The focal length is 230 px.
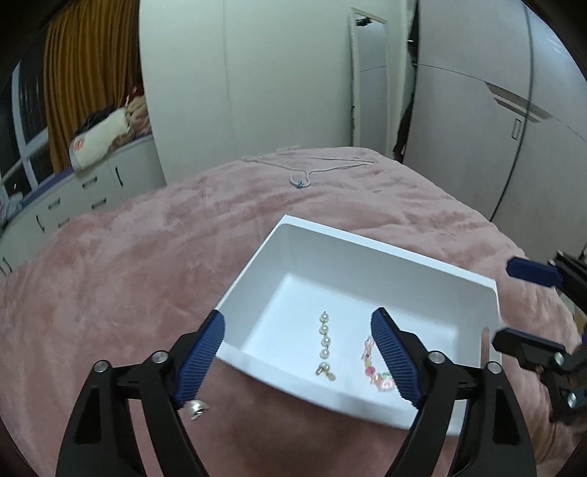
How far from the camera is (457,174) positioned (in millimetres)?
1245

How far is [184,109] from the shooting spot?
78.5cm

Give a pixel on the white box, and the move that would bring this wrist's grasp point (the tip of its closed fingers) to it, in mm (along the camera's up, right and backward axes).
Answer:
(367,253), offset (34, 81, -117)

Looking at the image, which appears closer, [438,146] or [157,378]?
[157,378]

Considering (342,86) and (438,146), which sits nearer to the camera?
(342,86)

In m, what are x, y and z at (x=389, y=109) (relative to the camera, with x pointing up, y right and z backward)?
(1.089, 0.709, -1.356)

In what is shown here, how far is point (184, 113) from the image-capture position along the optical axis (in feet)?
2.616

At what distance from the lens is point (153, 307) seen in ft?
0.924

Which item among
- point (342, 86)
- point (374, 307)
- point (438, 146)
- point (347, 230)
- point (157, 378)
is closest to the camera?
point (157, 378)

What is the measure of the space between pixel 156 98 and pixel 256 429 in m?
1.153

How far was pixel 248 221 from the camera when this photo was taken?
0.414 metres

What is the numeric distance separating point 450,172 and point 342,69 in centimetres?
103.8

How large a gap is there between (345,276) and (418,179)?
42.6 centimetres

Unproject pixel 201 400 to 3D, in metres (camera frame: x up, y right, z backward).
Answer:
(-0.170, -0.109, -0.203)

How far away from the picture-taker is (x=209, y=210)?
44.1cm

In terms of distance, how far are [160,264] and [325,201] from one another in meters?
0.339

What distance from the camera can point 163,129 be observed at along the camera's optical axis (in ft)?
2.601

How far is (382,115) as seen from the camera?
1.375 m
